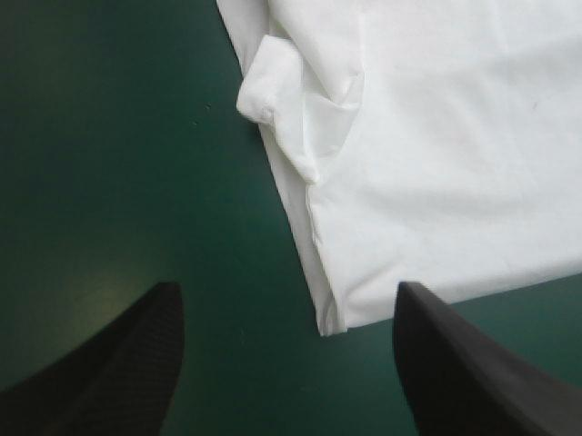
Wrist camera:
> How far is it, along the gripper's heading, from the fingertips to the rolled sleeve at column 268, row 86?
0.15 metres
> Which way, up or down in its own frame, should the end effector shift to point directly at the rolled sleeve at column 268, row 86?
Up
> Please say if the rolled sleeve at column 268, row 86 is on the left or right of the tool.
Left
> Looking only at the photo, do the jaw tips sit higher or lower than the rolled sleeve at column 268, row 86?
Lower
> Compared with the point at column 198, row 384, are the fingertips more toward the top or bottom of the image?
Top
